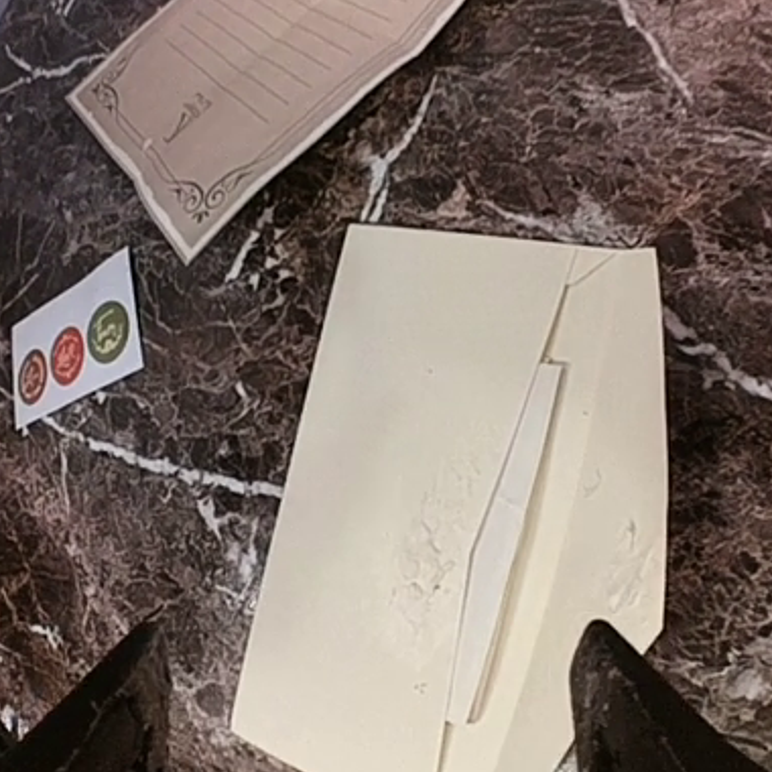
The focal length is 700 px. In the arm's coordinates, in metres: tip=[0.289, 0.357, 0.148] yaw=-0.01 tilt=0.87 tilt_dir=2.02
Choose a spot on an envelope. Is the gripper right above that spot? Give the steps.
Envelope: at (429, 488)
Where the gripper would land: (564, 580)
Offset right in the picture ≈ -0.047 m
Offset up in the picture ≈ 0.033 m
Picture right, in the arm's axes = (cos(yaw), sin(yaw)) = (cos(-0.01), sin(-0.01)) = (1.000, -0.010)
Picture up, in the arm's axes = (-sin(yaw), cos(yaw)) = (0.010, 1.000)
Move = offset right × picture right + offset up × picture up = -0.047 × (1.000, -0.010) + 0.033 × (0.010, 1.000) = (-0.047, 0.033) m
New position = tip + move = (0.289, 0.357) + (-0.047, 0.033) = (0.242, 0.390) m
Distance to move = √((-0.047)² + 0.033²) = 0.057 m
Lined up (within 0.02 m)? 0.057 ≥ 0.02, so no
